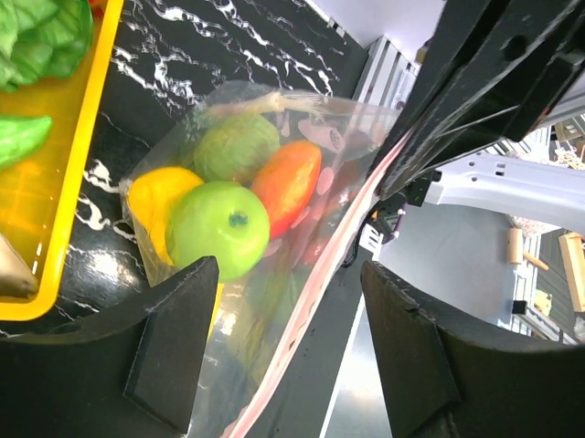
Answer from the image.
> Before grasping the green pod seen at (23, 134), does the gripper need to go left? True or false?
true
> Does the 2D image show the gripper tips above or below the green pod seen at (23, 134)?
below
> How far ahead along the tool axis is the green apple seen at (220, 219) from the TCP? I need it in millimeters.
about 84 millimeters
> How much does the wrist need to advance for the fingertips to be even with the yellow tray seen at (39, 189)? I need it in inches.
about 5.8 inches
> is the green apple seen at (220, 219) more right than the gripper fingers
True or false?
false
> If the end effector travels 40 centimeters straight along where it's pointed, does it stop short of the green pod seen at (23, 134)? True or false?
false
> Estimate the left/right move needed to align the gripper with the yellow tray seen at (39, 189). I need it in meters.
0.232 meters left
